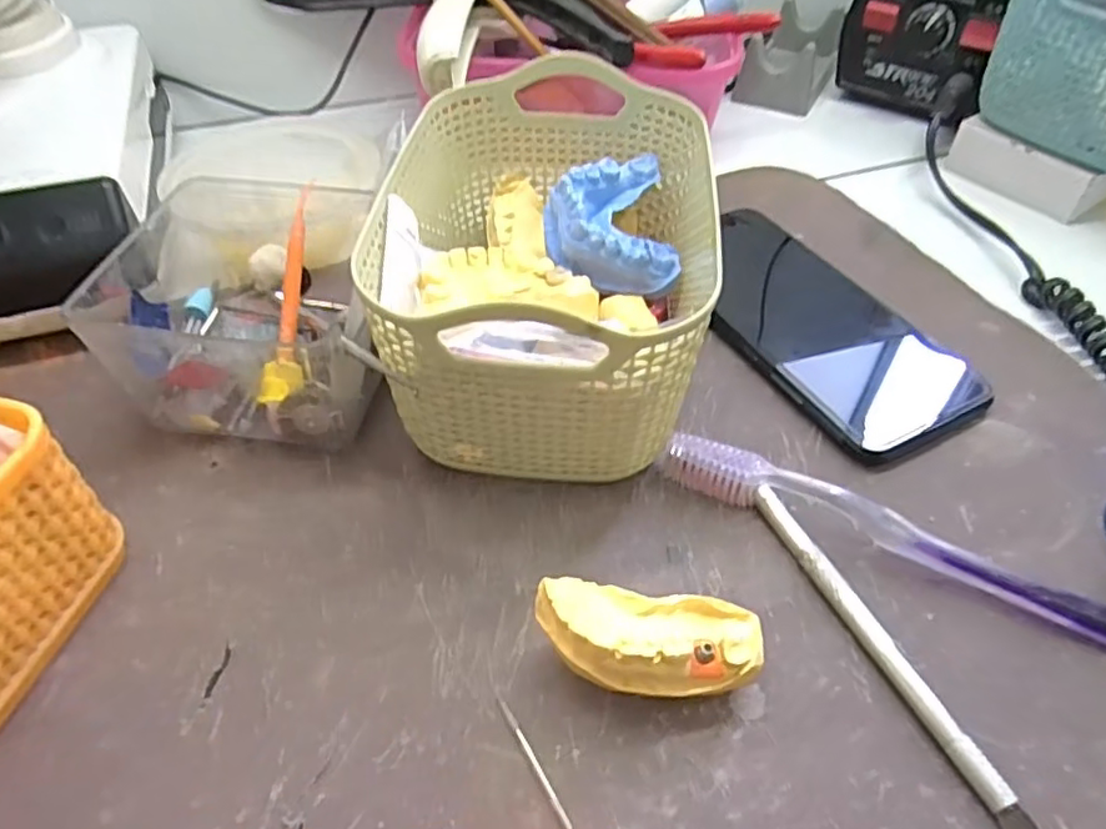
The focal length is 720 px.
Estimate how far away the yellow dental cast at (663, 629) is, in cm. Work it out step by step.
Edge pixels: (537, 623), (765, 655)
True span ≈ 6.8 cm
Span in the image = √((765 − 537)² + (655 − 623)²) = 230 px
Depth = focal length × true span / span in the image = 720 × 6.8 / 230 = 21.3 cm
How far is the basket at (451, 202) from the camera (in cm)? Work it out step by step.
Edge pixels: (560, 51), (560, 481)
True span ≈ 17.3 cm
Span in the image = 481 − 51 = 430 px
Depth = focal length × true span / span in the image = 720 × 17.3 / 430 = 29.0 cm
